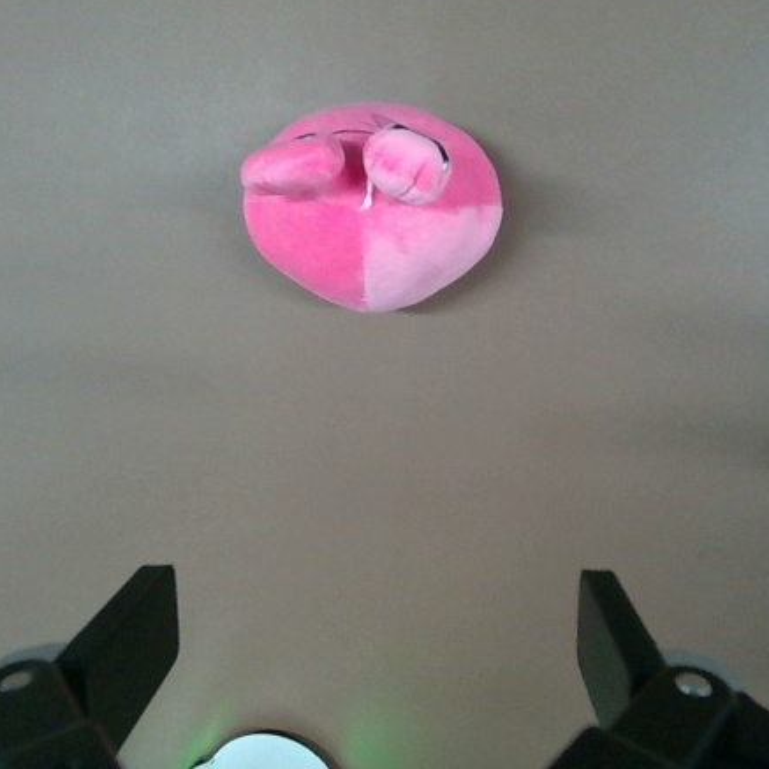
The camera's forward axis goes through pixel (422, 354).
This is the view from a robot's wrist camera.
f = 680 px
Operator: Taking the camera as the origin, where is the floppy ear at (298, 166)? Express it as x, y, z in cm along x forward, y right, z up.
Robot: 38.5, -7.0, 10.6
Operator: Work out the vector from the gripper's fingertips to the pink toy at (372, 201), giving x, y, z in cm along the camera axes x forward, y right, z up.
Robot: 25.9, -2.1, 15.7
